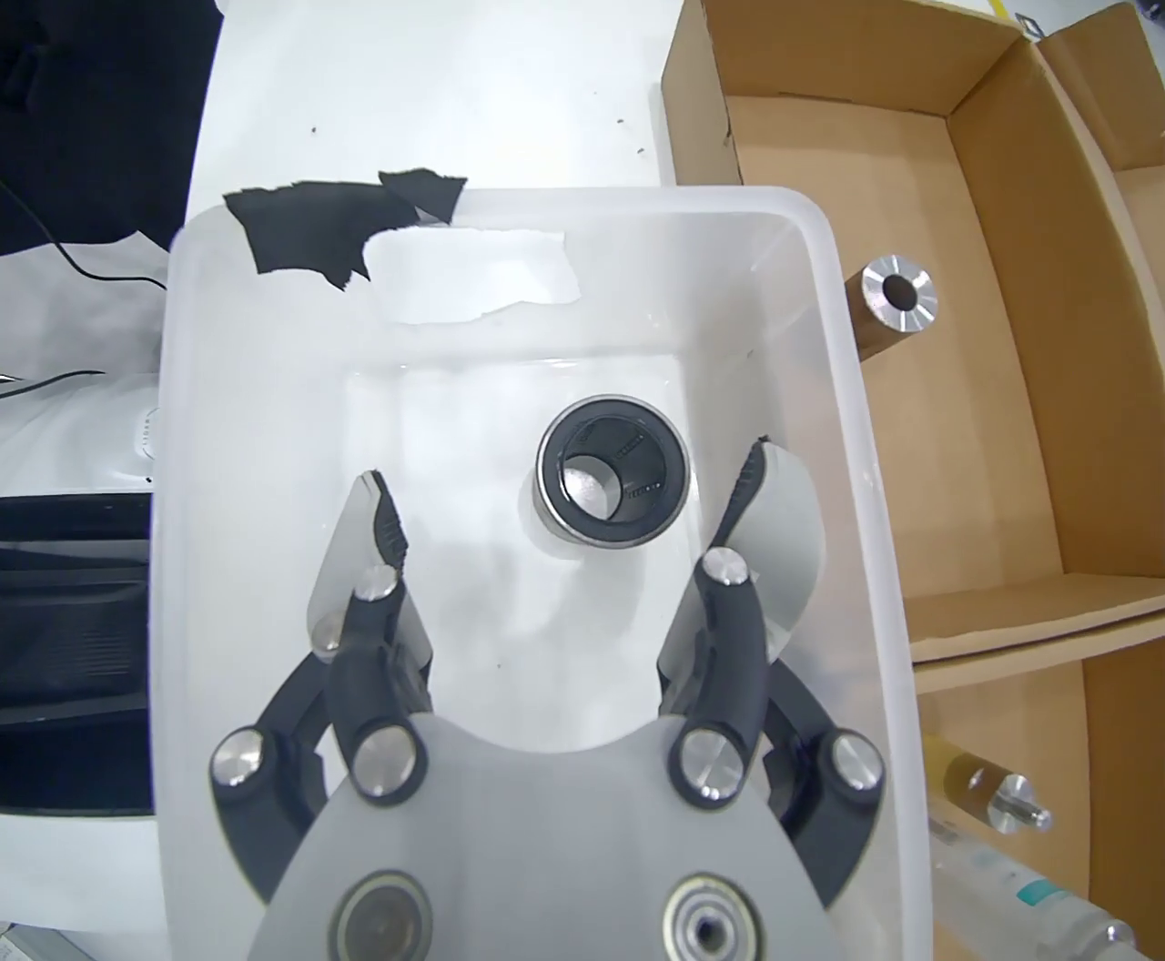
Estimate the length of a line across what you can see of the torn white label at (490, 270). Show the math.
Physical span ≈ 6.9 cm
Edge pixels: (371, 281), (571, 264)
Span in pixels = √((571 - 371)² + (281 - 264)²) = 201 px
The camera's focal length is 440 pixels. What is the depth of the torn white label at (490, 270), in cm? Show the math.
Distance from the camera = focal length × physical span / span in pixels = 440 × 6.9 / 201 = 15.1 cm
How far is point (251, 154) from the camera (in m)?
0.226
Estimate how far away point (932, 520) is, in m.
0.219
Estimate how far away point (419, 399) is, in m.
0.211
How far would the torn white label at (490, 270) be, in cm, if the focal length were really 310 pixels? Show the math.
Distance from the camera = focal length × physical span / span in pixels = 310 × 6.9 / 201 = 10.6 cm
